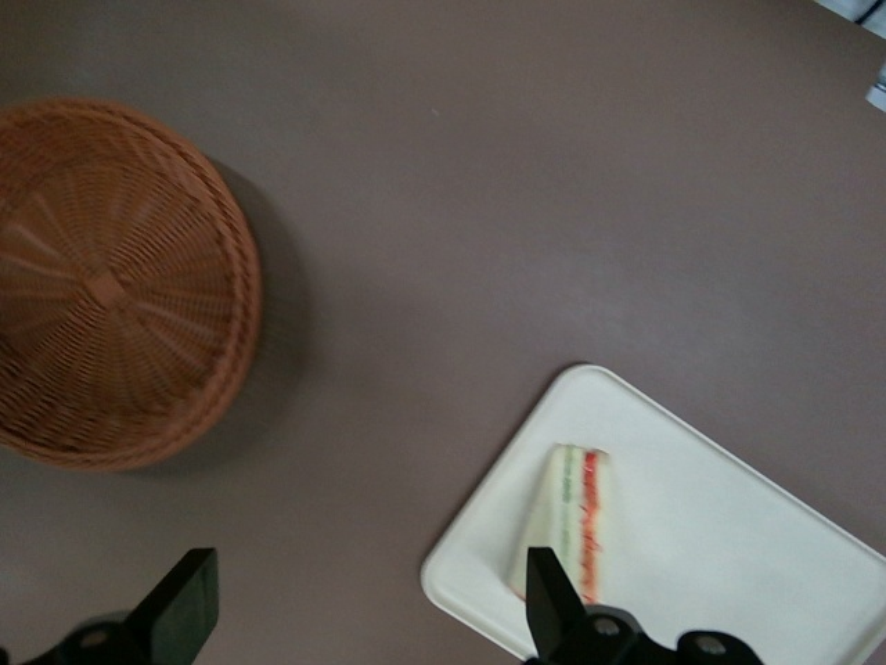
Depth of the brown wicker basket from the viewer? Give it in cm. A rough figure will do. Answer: 45cm
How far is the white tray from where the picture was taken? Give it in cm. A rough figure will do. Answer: 48cm
